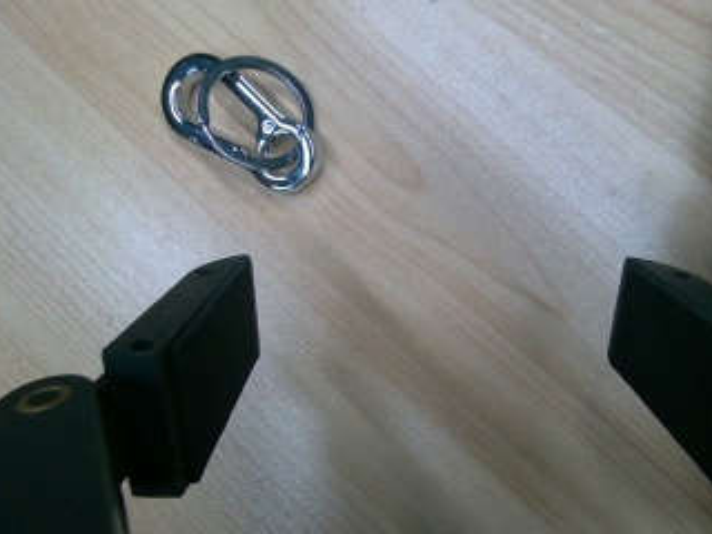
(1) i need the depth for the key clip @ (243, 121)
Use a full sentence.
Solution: The key clip @ (243, 121) appears at a camera distance of 135mm.
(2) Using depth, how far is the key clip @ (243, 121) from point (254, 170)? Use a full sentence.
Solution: Point (254, 170) lies at a distance from the key clip @ (243, 121) of about 19mm.
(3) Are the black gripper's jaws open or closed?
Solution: Open
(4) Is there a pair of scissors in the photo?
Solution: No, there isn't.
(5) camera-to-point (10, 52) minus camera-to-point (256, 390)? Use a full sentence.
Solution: The extra depth of point (10, 52) over point (256, 390) is 22mm.
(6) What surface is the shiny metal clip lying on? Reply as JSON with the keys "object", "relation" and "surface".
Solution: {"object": "metal clip", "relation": "on", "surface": "wood-grain tabletop"}
